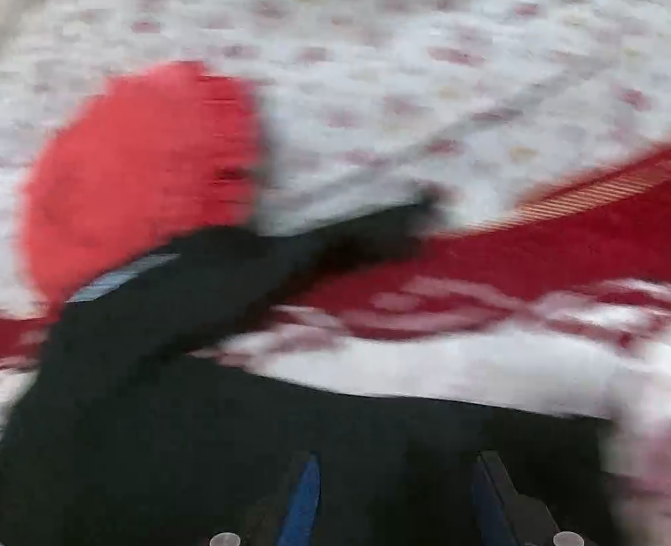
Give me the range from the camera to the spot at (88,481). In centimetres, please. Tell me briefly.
It's about 22.2 cm away.

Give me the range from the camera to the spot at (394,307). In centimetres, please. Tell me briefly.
About 30.8 cm from the camera.

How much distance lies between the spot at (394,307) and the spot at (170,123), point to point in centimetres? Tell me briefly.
It's about 31.4 cm.

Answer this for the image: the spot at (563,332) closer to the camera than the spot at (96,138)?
yes

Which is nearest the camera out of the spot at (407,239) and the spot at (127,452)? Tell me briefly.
The closer one is the spot at (127,452).

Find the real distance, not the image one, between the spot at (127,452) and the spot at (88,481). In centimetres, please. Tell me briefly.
Close to 4.0 cm.

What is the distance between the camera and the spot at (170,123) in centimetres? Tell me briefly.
40.9 cm.

